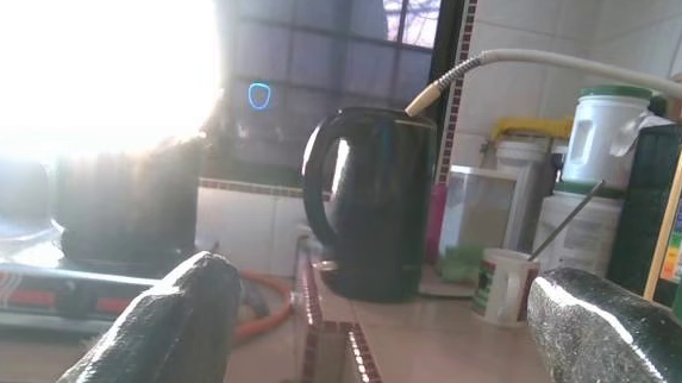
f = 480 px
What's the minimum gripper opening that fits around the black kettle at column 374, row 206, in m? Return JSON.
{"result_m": 0.170}
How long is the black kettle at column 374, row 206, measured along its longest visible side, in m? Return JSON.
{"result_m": 0.255}
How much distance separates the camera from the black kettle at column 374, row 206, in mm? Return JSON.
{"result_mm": 634}
